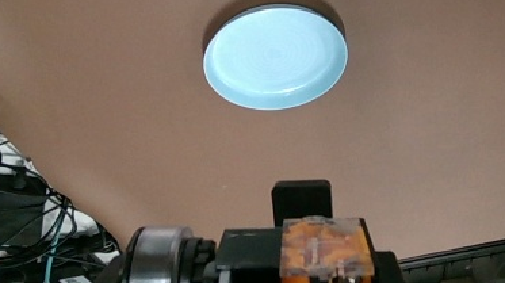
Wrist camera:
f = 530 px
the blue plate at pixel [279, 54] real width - 19 centimeters.
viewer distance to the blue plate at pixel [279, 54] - 69 centimeters.
